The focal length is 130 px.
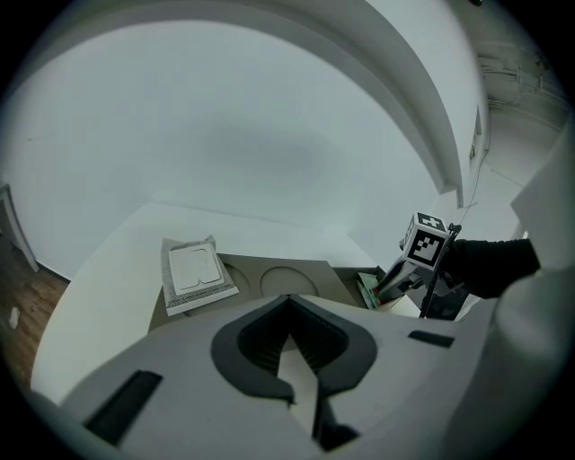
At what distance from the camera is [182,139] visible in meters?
0.26

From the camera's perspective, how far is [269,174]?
0.39 meters

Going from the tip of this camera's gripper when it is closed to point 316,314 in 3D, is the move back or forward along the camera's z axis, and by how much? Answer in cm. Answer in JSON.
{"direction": "back", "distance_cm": 3.6}

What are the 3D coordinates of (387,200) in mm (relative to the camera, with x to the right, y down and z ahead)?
(529, -156, 619)

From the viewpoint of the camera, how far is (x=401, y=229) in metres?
0.83

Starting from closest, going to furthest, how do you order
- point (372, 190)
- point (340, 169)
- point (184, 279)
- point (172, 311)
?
1. point (172, 311)
2. point (184, 279)
3. point (340, 169)
4. point (372, 190)

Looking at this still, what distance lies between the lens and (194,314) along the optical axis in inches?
3.82

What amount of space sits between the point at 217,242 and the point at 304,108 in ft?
1.42

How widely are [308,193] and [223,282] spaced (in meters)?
0.41

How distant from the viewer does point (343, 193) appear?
511mm

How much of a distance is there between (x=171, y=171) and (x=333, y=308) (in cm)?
46.9

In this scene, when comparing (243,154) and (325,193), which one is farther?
(325,193)

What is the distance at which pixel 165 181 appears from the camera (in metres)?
0.30

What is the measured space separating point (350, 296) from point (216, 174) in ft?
1.40

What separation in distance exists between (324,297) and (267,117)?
433 millimetres

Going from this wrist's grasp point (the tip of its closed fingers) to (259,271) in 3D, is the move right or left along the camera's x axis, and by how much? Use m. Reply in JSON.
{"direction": "left", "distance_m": 0.046}

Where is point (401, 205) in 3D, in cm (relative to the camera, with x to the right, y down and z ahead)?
(69.1, -15.1, 68.3)

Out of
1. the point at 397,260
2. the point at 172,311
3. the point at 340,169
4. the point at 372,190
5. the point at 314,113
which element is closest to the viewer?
the point at 172,311

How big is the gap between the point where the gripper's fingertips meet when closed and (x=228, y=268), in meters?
0.10

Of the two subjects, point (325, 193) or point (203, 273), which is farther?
point (325, 193)

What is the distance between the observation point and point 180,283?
0.10 metres

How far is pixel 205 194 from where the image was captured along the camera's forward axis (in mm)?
361

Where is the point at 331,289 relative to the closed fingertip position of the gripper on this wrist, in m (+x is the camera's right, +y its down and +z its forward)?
(0.056, 0.035, 0.076)

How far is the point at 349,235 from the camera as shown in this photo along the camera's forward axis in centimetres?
65.9

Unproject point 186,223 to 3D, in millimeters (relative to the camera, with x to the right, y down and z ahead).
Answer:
(-256, -17, 296)

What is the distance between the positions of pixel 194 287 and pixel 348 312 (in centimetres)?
13.3

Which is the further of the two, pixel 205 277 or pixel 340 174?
pixel 340 174
